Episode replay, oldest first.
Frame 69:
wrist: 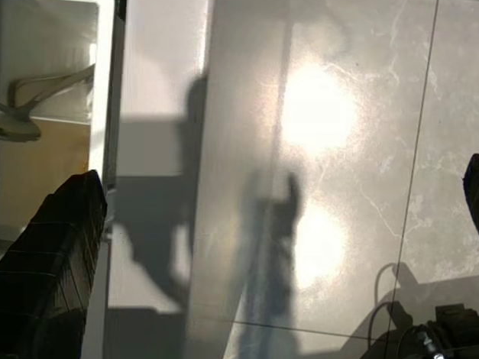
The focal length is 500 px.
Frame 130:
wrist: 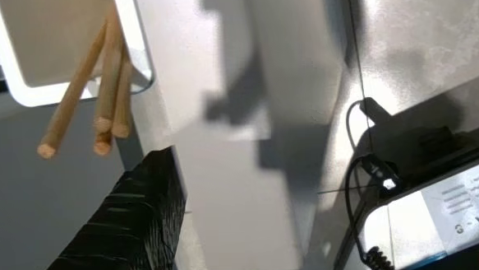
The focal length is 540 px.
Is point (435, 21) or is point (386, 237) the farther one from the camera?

point (435, 21)

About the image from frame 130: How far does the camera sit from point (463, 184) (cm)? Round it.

60

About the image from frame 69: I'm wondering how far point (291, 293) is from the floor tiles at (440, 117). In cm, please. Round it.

38

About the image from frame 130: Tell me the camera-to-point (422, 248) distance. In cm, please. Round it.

63

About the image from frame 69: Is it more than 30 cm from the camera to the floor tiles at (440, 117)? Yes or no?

Yes.

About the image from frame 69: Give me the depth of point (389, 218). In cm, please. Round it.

83

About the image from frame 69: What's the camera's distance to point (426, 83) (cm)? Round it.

80

